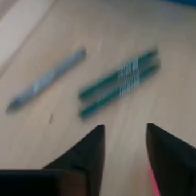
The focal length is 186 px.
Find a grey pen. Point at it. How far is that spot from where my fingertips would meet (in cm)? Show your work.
Where the fingertips would meet: at (125, 131), depth ≈ 10.9 cm
Grey pen: at (46, 79), depth ≈ 16.9 cm
Ahead = object depth − fingertip depth = 16.9 − 10.9 = 6.0 cm
Right of the fingertips ≈ -6.6 cm
Down from the fingertips ≈ -3.8 cm
Straight-line distance = √(ahead² + right² + down²) = √(6.0² + (-6.6)² + (-3.8)²) = 9.7 cm
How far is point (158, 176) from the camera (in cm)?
8.7
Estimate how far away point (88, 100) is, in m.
0.16
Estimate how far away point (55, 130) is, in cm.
14.9
